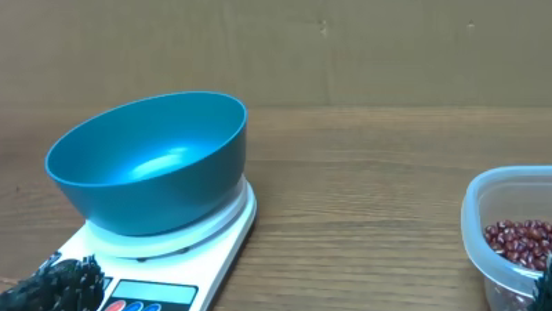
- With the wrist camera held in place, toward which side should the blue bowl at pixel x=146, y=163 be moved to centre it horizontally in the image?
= right
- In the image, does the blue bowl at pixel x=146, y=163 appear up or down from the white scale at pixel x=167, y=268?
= up
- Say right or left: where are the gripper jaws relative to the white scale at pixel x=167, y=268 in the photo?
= right
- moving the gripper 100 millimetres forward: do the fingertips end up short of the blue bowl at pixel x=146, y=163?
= yep
